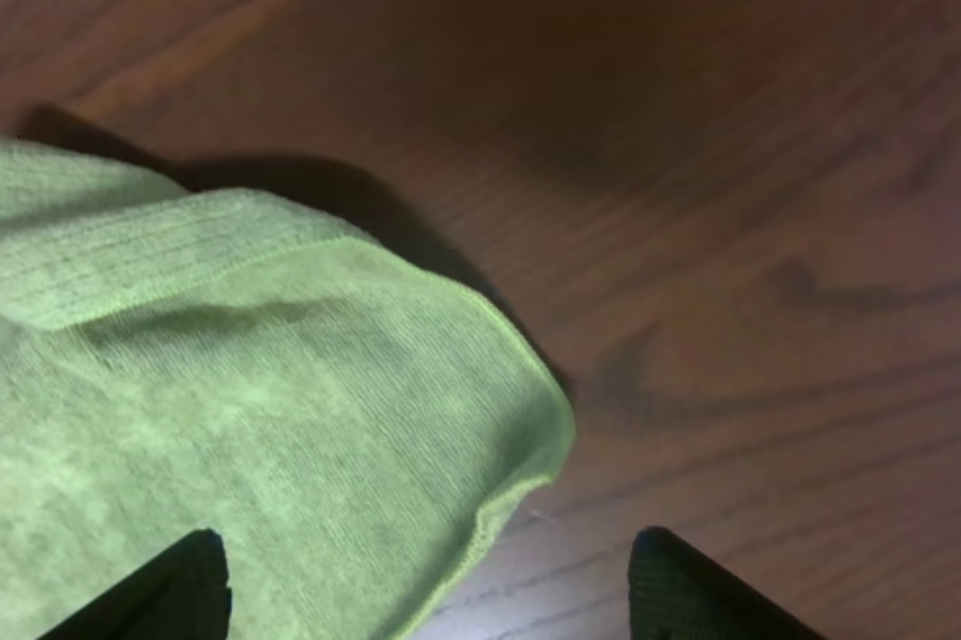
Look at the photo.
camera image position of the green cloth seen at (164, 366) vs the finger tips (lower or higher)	higher
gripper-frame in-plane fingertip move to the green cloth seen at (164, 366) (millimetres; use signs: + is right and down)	(-102, 39)
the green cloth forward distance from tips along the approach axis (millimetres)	150
